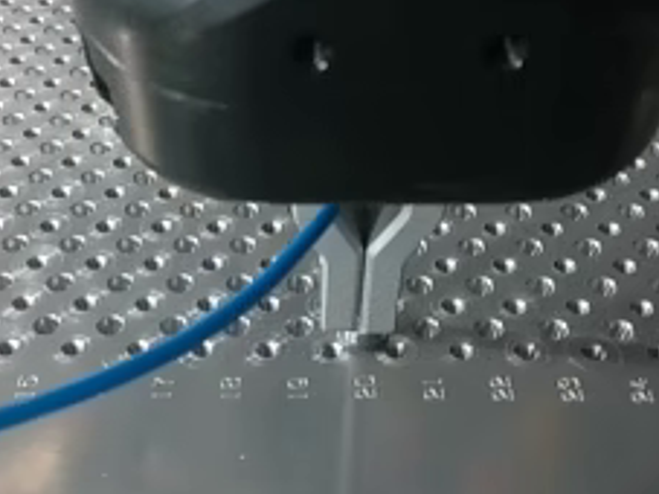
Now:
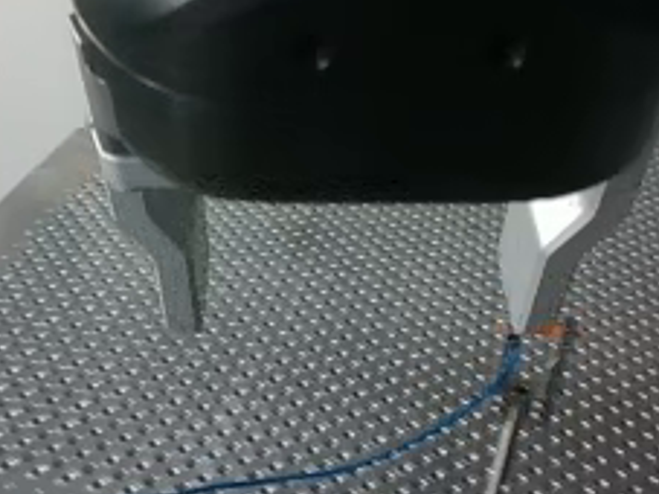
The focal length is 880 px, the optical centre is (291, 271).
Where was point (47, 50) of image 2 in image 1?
out of view
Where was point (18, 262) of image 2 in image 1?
out of view
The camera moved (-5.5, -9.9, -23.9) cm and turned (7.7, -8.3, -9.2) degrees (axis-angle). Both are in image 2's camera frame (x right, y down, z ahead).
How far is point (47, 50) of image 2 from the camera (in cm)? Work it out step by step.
Same point in image 1: out of view, so can't triangulate
Estimated depth ≈ 164.5 cm
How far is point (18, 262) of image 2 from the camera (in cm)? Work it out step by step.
Same point in image 1: out of view, so can't triangulate
Estimated depth ≈ 72.8 cm
